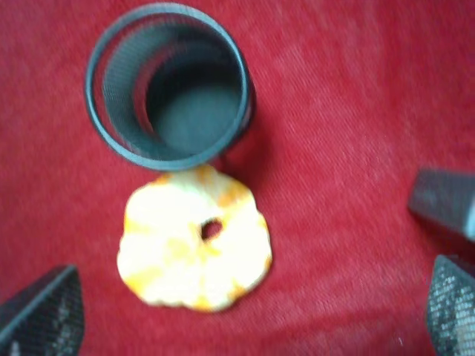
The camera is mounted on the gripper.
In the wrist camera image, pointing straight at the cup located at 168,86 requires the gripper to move up.
